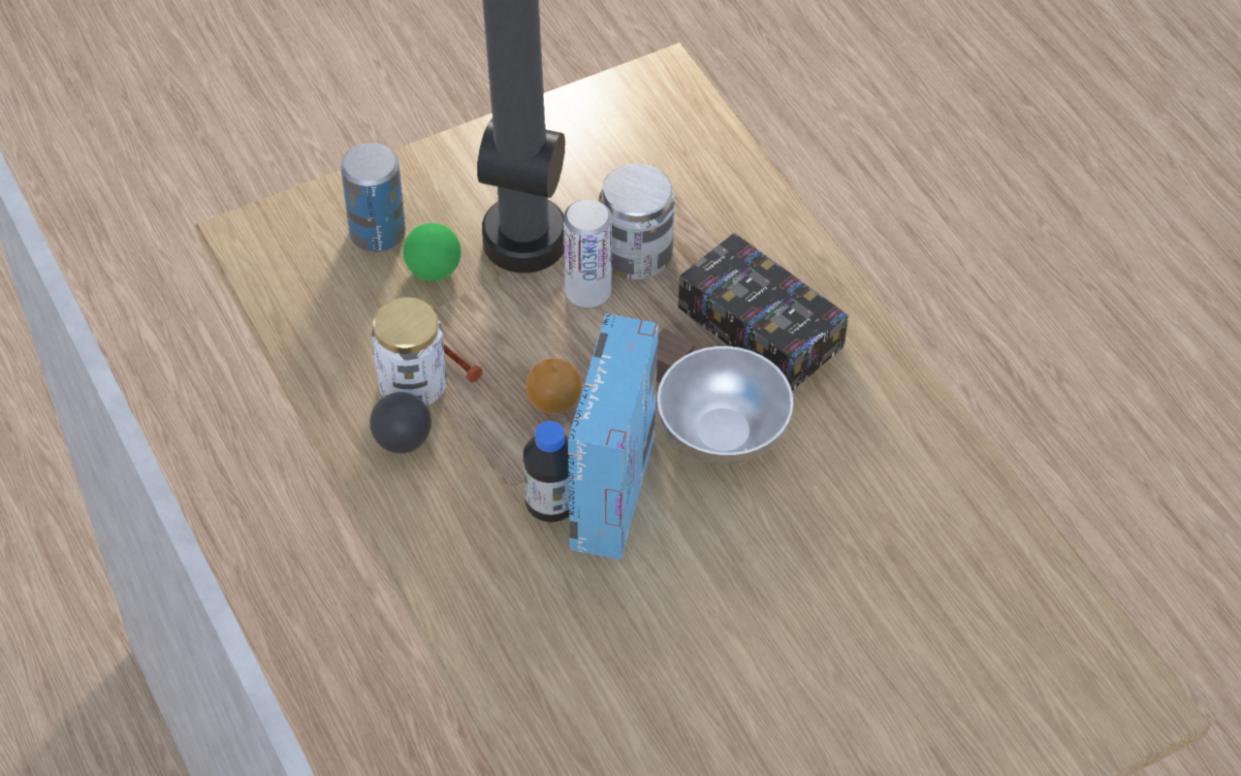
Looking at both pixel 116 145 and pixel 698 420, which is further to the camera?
pixel 116 145

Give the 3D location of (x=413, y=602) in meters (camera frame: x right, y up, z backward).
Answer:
(-0.215, -0.223, -2.343)

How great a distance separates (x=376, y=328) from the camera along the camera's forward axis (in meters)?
2.42

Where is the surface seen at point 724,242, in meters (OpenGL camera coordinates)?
(0.118, 0.166, -2.567)

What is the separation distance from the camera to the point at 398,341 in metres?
2.40

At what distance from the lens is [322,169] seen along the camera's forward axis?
3825mm

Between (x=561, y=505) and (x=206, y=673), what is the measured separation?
16.02 inches

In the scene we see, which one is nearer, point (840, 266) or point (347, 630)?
point (840, 266)

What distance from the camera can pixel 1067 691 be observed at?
2.29m

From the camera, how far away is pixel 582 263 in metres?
2.52

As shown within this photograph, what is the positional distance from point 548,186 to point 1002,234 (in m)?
1.44

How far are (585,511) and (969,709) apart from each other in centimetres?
43.6

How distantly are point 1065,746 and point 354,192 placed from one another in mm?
989

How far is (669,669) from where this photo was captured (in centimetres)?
229.7

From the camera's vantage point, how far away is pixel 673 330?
256.3cm

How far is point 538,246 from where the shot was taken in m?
2.59

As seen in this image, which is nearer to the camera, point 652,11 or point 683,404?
point 683,404
